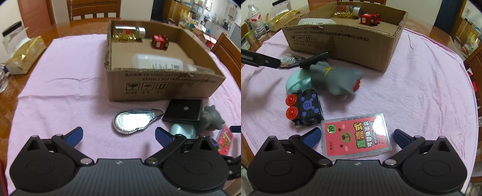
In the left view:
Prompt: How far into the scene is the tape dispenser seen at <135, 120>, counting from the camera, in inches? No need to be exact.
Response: 7 inches

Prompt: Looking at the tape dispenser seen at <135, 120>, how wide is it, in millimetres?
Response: 36 millimetres

